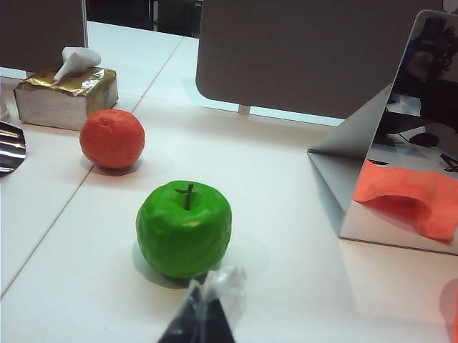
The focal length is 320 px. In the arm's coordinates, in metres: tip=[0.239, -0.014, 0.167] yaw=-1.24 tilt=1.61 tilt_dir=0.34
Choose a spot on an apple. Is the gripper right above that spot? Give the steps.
Apple: at (184, 227)
Going straight down, the gripper lands: below the picture
Gap right in the picture: about -0.020 m
Gap up in the picture: about 0.132 m
Picture right, in the arm's axes = (cos(yaw), sin(yaw)) = (cos(-1.24), sin(-1.24)) = (0.325, -0.946)
Picture up, in the arm's axes = (-sin(yaw), cos(yaw)) = (0.946, 0.325)
Move = gap right * picture right + gap up * picture up = -0.020 * (0.325, -0.946) + 0.132 * (0.946, 0.325) = (0.118, 0.062) m
Target = tip + move = (0.239, -0.014) + (0.118, 0.062) = (0.357, 0.048) m
Distance to move = sqrt(0.118^2 + 0.062^2) = 0.133 m
Lined up (within 0.02 m)? 0.133 >= 0.02, so no
